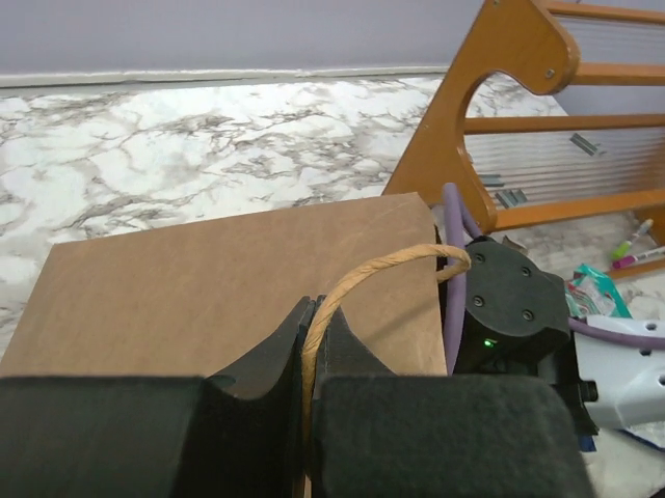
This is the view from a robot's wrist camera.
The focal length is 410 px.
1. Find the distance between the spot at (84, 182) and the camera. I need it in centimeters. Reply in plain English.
The estimated depth of the spot at (84, 182) from the camera is 48 cm.
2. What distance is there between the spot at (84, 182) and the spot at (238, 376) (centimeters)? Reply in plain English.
Straight-line distance, the spot at (84, 182) to the spot at (238, 376): 50 cm.
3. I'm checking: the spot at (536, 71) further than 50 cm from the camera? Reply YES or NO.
NO.
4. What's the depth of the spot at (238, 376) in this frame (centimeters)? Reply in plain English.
The spot at (238, 376) is at a depth of 8 cm.
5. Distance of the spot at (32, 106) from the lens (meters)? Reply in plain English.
The z-distance from the camera to the spot at (32, 106) is 0.52 m.
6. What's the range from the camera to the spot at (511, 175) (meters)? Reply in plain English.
From where the picture was taken, the spot at (511, 175) is about 0.43 m away.
